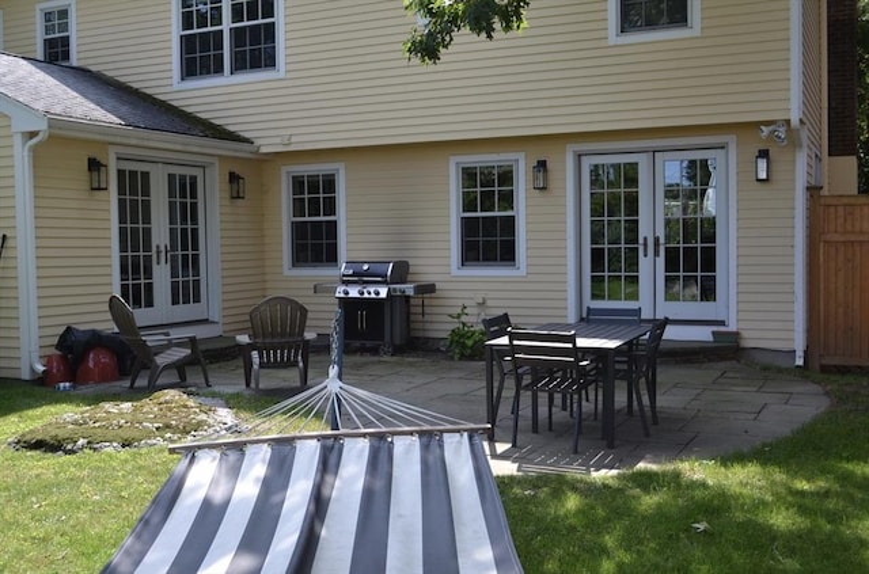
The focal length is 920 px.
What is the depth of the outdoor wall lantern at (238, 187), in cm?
1254.7
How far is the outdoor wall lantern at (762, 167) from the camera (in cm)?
1008.6
